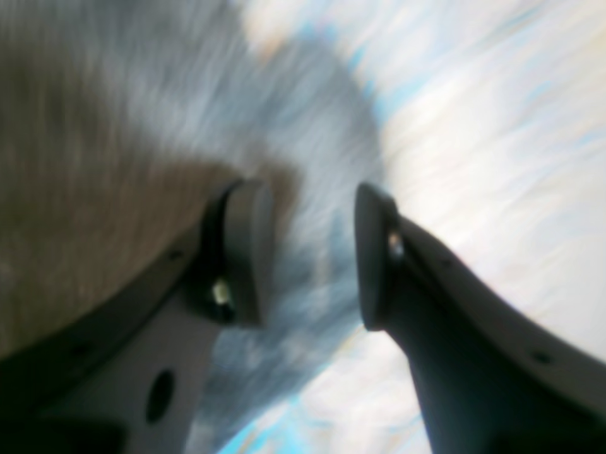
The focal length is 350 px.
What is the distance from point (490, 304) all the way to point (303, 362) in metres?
0.142

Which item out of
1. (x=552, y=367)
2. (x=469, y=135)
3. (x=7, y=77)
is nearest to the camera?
(x=552, y=367)

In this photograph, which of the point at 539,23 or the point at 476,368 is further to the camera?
the point at 539,23

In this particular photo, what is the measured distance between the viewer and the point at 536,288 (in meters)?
0.260

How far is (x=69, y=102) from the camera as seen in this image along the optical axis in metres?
0.146

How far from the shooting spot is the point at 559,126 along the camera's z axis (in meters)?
0.266

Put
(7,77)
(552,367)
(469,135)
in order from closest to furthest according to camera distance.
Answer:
(552,367), (7,77), (469,135)

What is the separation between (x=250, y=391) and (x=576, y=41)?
348 millimetres

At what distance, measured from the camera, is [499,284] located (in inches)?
9.64

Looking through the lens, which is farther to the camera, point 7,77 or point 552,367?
point 7,77

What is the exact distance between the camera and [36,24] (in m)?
0.142

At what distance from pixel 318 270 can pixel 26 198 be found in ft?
0.445

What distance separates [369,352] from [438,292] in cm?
15.2

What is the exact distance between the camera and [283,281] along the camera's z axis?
0.183m

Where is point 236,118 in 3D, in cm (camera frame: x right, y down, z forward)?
(-3.3, -5.4, 17.3)

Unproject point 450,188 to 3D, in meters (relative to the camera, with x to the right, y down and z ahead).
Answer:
(0.097, -0.026, 0.227)

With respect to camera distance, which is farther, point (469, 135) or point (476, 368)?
point (469, 135)

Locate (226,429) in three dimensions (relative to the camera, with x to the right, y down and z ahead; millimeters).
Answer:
(-38, 101, 173)

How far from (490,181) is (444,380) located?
0.207 m

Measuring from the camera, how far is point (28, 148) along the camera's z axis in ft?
0.463

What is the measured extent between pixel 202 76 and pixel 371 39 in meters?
0.101

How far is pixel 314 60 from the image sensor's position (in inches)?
7.39

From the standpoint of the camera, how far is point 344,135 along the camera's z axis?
196mm
